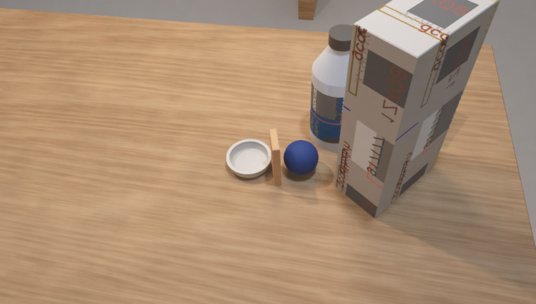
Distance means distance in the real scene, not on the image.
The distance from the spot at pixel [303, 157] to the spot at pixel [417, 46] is 20.5 cm.
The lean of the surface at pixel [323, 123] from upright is 0°.
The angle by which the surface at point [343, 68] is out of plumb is 31°.
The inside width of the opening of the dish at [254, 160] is 4.8 cm.
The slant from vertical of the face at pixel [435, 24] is 90°.
